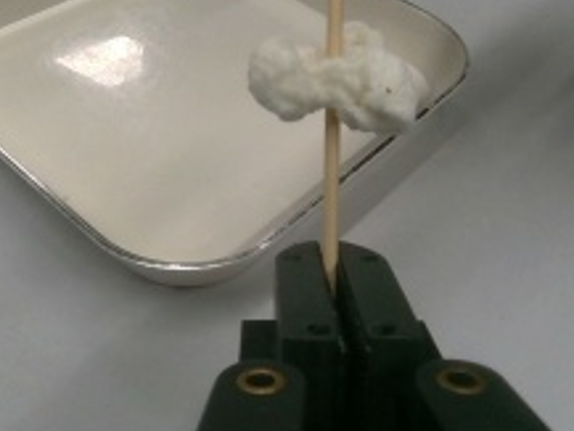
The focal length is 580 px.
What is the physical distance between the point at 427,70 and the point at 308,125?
0.182 ft

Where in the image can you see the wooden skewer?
[331,138]

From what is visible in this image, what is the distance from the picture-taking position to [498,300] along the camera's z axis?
162 mm

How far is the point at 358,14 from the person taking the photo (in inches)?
9.15

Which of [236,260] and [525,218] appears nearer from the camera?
[236,260]

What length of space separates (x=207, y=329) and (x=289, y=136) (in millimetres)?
76

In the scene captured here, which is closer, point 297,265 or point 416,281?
point 297,265

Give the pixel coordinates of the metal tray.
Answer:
(167, 249)

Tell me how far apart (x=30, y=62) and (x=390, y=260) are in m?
0.142

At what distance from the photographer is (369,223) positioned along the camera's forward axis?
17.5cm

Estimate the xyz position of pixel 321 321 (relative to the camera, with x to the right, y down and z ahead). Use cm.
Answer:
(0.5, 1.5, 8.1)

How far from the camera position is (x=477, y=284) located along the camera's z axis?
165mm

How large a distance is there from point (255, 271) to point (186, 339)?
0.092 ft

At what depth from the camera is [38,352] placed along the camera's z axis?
0.444ft

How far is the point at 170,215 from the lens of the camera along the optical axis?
0.544ft

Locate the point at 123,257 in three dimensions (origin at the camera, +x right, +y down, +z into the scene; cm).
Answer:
(-3.9, 1.0, 13.5)

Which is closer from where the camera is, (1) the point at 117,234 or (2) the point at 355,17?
(1) the point at 117,234

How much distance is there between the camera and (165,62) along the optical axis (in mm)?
211

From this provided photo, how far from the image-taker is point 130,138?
0.184 m
